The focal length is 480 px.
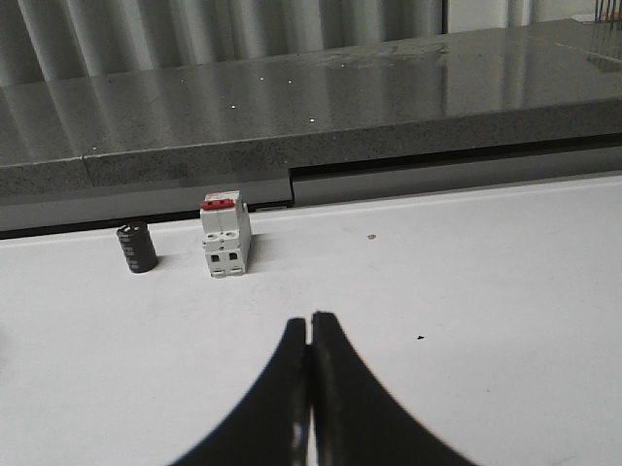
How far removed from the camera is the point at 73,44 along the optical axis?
3.512ft

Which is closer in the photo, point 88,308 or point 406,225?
point 88,308

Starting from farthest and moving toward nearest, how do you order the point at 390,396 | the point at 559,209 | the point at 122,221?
1. the point at 122,221
2. the point at 559,209
3. the point at 390,396

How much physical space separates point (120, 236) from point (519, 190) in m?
0.448

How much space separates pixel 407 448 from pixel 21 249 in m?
0.623

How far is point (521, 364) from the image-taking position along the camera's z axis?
33.6 cm

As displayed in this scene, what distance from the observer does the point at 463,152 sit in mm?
581

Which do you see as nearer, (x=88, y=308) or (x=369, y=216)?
(x=88, y=308)

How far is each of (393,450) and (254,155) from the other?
50.7 centimetres

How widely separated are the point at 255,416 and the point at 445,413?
0.270 metres

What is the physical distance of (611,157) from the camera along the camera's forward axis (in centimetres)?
57.4

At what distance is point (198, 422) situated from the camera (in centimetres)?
32.4

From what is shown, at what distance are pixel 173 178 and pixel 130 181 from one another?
5.0 cm

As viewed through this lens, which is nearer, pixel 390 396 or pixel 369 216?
pixel 390 396

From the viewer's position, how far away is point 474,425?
29.7cm

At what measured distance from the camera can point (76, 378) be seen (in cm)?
37.5

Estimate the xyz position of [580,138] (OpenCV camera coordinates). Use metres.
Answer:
(0.324, -0.099, 0.574)

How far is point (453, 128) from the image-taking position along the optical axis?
0.538 m

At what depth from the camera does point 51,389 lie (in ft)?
1.201

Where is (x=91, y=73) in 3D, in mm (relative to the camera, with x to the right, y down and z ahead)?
(-482, -332, 1077)

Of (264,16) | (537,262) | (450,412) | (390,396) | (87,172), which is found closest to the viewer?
(390,396)

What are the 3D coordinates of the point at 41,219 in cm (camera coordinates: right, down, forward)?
(-33.0, -0.2, 59.8)

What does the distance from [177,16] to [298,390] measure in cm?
110.9
